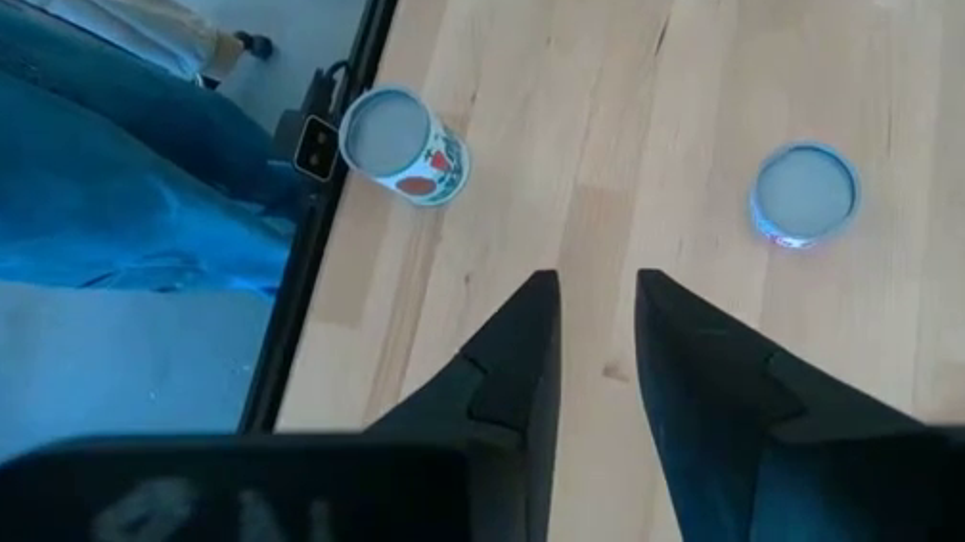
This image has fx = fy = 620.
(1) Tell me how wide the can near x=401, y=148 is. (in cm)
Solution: 5.9
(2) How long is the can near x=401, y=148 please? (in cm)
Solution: 10.1
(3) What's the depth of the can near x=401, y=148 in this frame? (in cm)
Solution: 41.9
